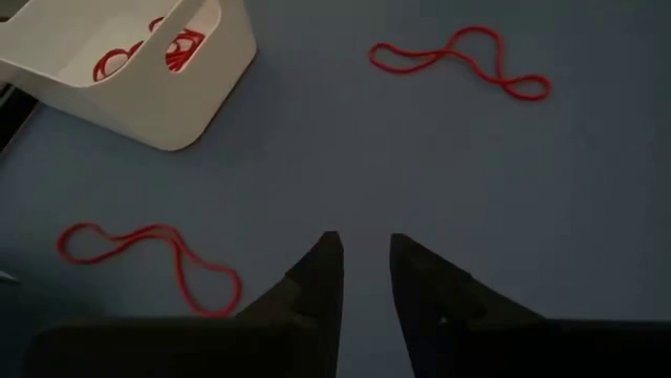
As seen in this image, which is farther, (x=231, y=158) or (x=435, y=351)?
(x=231, y=158)

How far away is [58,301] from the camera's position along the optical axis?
220 mm

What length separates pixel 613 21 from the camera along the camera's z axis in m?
0.23

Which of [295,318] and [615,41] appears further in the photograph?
[615,41]

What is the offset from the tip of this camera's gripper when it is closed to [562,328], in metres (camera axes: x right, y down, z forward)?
(0.015, -0.004, -0.073)

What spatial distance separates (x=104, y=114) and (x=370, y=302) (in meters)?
0.21

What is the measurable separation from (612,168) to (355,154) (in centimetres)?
15.1

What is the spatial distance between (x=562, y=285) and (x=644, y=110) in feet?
0.41

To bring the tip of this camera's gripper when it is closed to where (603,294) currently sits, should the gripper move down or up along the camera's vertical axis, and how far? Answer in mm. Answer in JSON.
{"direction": "down", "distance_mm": 32}

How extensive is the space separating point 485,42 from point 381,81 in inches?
3.21

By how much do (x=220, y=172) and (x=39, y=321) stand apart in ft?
0.48

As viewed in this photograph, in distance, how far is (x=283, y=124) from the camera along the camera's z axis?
0.25 meters

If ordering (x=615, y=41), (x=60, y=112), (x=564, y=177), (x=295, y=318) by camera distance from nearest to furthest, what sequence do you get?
1. (x=295, y=318)
2. (x=564, y=177)
3. (x=615, y=41)
4. (x=60, y=112)

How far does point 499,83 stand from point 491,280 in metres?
0.13

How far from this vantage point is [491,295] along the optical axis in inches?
2.63

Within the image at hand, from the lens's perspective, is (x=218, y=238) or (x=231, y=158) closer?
(x=218, y=238)

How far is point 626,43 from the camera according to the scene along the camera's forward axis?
226 millimetres

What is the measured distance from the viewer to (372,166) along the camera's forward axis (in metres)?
0.22

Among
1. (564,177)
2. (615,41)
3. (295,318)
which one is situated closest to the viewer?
(295,318)

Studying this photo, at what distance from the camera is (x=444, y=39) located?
254mm

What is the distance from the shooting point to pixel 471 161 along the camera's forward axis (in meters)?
0.21

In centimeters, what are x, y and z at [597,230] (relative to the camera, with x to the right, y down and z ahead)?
(14.0, 2.1, 18.1)

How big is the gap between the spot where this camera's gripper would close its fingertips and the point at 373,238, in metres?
0.09

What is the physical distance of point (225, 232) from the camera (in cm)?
21.9

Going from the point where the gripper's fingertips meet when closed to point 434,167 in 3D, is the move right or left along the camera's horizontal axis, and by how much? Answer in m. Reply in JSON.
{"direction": "right", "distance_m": 0.050}

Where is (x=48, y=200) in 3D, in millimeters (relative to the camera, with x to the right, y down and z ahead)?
(-221, 6, 257)

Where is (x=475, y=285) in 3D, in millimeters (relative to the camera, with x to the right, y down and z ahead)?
(29, 20, 71)
